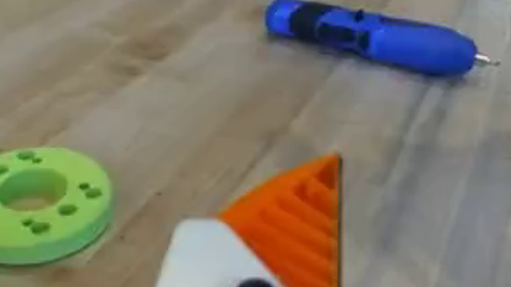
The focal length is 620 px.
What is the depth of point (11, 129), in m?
0.454
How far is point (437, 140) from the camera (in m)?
0.529
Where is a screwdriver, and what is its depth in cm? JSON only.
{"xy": [372, 34], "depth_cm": 59.3}
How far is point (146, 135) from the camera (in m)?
0.472
